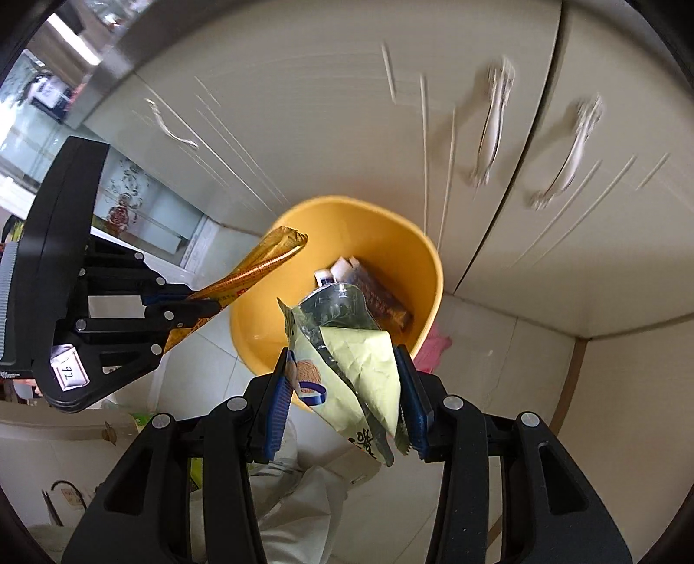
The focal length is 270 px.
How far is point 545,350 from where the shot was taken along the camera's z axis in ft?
1.896

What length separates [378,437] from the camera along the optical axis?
0.262 ft

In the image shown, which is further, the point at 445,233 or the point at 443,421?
the point at 445,233

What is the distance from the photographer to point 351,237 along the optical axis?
1.244ft

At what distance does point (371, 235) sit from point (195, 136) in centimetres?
32.5

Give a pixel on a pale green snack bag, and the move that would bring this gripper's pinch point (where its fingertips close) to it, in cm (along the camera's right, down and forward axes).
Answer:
(360, 360), offset (0.4, -1.1, -4.2)

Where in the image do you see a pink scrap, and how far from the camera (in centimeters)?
(436, 347), 46.7 centimeters

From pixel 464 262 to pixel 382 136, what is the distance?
28.4 centimetres

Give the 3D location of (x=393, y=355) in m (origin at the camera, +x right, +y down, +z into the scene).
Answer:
(0.017, 0.025, 0.092)

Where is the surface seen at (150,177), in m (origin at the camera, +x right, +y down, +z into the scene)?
(-0.660, -0.364, 0.671)

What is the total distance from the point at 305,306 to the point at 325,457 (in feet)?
2.499

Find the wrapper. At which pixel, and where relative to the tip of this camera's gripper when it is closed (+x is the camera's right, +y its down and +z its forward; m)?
(265, 260), offset (-0.061, -0.054, 0.062)

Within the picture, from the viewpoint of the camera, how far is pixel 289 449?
0.659m

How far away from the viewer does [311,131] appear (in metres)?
0.256

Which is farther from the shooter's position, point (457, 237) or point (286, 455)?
point (286, 455)

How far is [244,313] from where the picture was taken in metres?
0.304

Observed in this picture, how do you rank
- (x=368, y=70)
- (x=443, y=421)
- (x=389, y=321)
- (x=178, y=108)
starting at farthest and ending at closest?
(x=389, y=321) > (x=178, y=108) > (x=368, y=70) > (x=443, y=421)

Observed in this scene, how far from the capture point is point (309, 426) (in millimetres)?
710

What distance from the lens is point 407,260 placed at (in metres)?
0.342

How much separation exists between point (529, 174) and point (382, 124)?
0.458 ft
